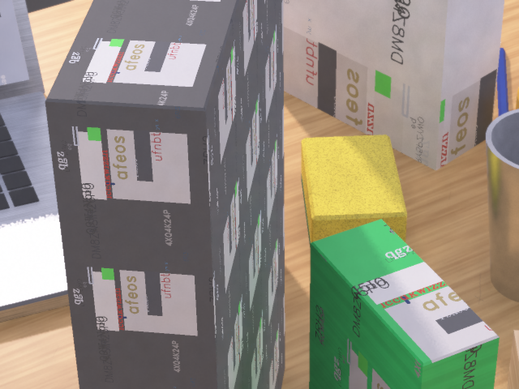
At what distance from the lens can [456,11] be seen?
883 mm

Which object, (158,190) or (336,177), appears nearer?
(158,190)

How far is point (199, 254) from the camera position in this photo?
1.608 ft

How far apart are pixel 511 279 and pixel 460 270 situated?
0.136 feet

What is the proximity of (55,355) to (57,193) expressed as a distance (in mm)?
339

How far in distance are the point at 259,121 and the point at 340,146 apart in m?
0.315

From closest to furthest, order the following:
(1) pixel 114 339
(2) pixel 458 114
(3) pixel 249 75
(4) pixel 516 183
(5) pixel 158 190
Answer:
(5) pixel 158 190
(1) pixel 114 339
(3) pixel 249 75
(4) pixel 516 183
(2) pixel 458 114

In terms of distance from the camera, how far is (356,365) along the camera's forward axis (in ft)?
1.988

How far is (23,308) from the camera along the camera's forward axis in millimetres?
827

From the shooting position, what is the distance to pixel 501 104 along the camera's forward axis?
1.000 m

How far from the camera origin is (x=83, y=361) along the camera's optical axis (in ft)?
1.729

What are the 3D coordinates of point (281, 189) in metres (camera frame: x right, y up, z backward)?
(0.011, 0.003, -0.711)

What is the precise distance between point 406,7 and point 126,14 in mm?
421

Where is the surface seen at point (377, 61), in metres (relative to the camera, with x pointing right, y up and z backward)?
(0.077, 0.088, -0.942)

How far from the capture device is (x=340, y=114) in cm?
99.4

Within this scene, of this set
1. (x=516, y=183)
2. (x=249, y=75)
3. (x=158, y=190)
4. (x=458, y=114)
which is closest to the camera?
(x=158, y=190)

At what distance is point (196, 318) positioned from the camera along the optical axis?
19.97 inches

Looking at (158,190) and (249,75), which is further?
(249,75)

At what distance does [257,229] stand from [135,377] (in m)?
0.114

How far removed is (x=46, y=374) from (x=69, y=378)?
13 millimetres

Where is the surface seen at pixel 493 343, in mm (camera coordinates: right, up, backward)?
(92, -58, -562)

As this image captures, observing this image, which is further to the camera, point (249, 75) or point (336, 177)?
point (336, 177)

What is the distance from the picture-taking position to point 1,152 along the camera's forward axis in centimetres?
94.8
